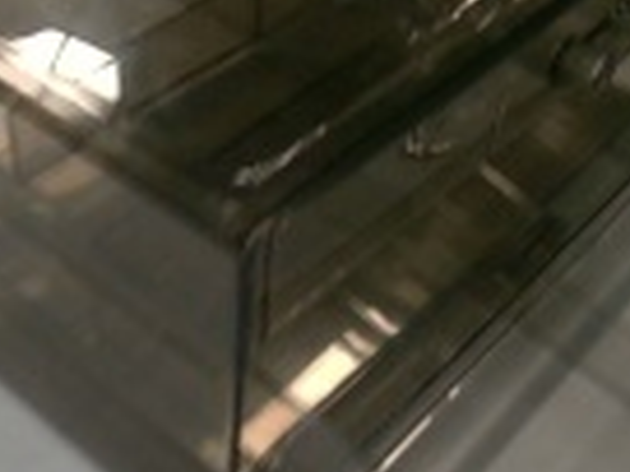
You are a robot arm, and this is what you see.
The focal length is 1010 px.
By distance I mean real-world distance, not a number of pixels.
range point (x=150, y=469) to point (x=572, y=335) = 13.0 centimeters
point (x=298, y=465) distance to camera = 19.0 centimeters
which farther point (x=572, y=335) or point (x=405, y=85) = Point (x=572, y=335)
point (x=331, y=400) minus point (x=44, y=90) depth = 4.6 centimeters
